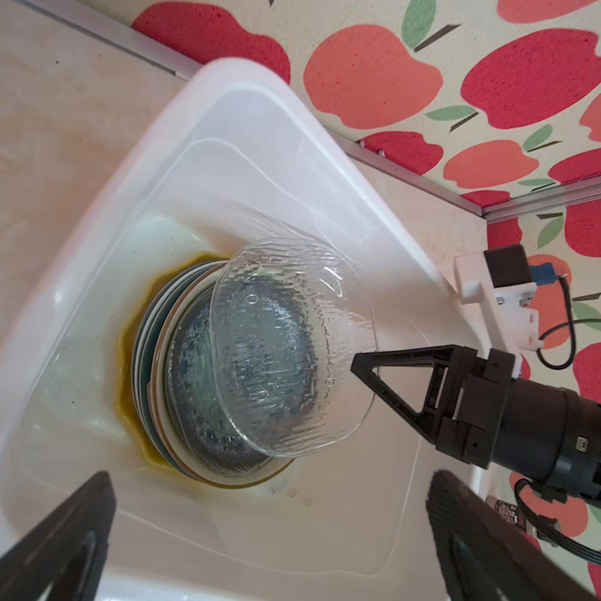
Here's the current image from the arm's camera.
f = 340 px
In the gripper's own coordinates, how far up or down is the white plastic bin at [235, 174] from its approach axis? 5.2 cm up.
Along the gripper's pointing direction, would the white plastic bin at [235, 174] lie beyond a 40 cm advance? No.
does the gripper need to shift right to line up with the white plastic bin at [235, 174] No.
